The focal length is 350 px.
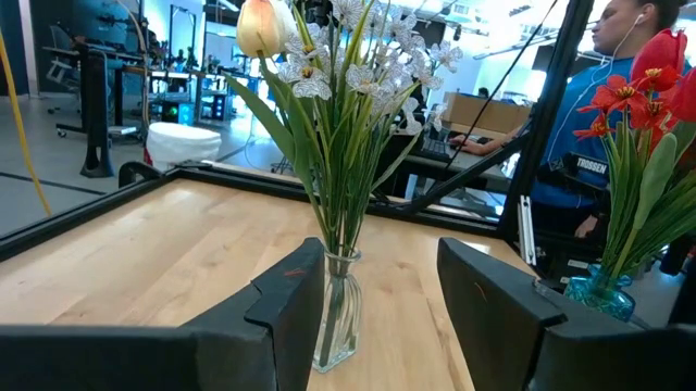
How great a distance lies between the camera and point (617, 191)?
306mm

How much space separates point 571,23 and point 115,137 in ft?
13.801

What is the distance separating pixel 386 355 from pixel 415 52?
28.9 cm

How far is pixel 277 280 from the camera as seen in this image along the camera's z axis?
77 mm

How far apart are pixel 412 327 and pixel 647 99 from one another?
31.4 cm

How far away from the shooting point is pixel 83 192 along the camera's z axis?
2.535 meters

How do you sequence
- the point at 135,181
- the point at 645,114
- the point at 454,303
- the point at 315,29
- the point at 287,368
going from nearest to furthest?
1. the point at 287,368
2. the point at 454,303
3. the point at 315,29
4. the point at 645,114
5. the point at 135,181

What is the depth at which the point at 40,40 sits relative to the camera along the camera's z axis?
11.445ft

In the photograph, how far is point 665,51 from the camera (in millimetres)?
268

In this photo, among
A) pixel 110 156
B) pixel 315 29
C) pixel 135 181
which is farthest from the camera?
pixel 110 156

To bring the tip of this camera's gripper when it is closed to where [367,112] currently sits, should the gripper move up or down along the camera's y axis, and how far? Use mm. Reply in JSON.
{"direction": "up", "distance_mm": 82}

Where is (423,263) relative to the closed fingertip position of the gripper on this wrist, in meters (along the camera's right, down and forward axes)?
(0.112, 0.088, 0.482)

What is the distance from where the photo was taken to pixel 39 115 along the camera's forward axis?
3997 mm

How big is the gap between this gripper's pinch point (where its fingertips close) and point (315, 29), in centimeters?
19.1

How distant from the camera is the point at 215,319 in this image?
2.40 inches

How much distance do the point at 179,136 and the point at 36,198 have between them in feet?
3.593

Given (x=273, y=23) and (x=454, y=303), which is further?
(x=273, y=23)

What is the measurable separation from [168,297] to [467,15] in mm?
4530

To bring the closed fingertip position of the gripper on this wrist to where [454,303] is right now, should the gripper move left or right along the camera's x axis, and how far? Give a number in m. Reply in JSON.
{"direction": "right", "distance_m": 0.019}

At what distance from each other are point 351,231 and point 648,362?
28.0 cm

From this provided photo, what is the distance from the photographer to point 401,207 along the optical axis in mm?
789

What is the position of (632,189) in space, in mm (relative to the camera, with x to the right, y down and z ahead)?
(241, -9, 299)

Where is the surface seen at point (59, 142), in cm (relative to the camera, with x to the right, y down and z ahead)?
(-289.0, -56.4, 345.0)

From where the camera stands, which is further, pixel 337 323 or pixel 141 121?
pixel 141 121

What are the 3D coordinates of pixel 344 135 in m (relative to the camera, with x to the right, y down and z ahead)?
(-0.005, -0.048, 0.262)

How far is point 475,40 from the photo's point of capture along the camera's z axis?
4077 mm

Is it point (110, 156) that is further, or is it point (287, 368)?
point (110, 156)
